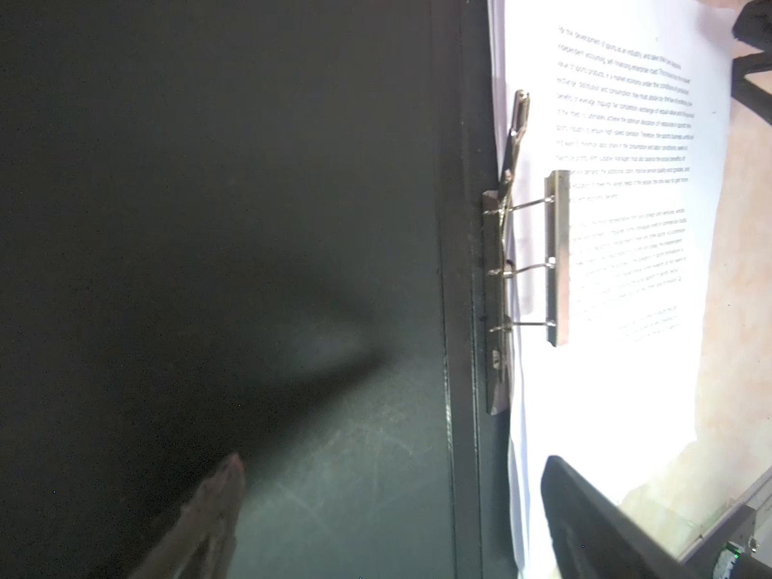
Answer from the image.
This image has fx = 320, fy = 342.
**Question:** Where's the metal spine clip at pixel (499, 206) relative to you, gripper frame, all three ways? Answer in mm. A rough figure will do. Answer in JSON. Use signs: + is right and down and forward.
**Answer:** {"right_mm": 49, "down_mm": -55, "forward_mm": 77}

